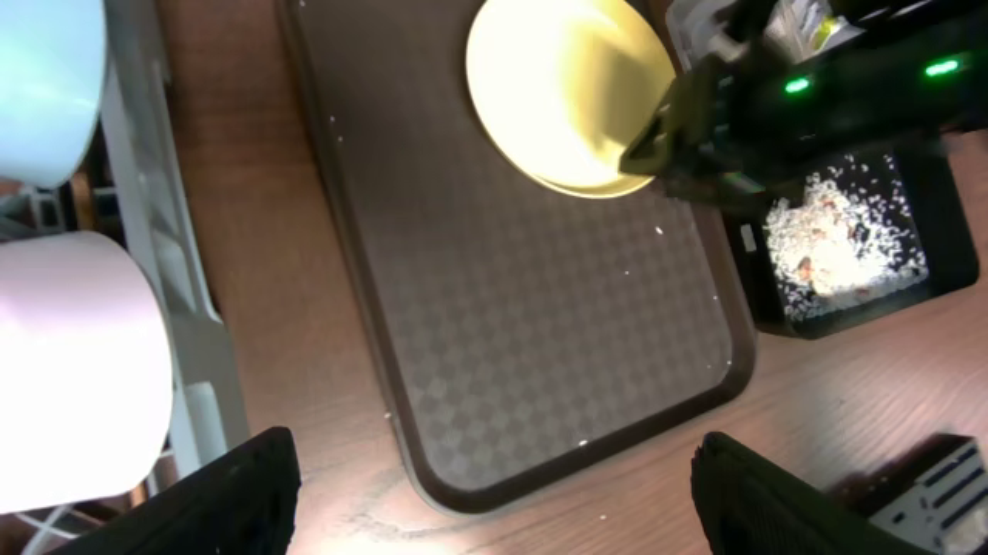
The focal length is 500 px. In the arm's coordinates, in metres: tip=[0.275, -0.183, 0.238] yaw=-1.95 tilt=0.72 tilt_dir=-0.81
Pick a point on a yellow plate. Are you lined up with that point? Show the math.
Yellow plate: at (571, 71)
Where the gripper would land, going straight down: (361, 395)
Gap right in the image: about 0.146 m
Gap up in the image: about 0.254 m
Image right, in the arm's axes = (cos(yaw), sin(yaw)) = (cos(-1.95), sin(-1.95)) = (-0.370, -0.929)
Image up, in the arm's axes = (-sin(yaw), cos(yaw)) = (0.929, -0.370)
Move = gap right * image right + gap up * image up = 0.146 * (-0.370, -0.929) + 0.254 * (0.929, -0.370) = (0.182, -0.230) m
New position = tip + move = (0.275, -0.183) + (0.182, -0.230) = (0.457, -0.413) m
Distance to move = sqrt(0.182^2 + (-0.230)^2) = 0.293 m
Lined up (within 0.02 m)? 0.293 >= 0.02, so no
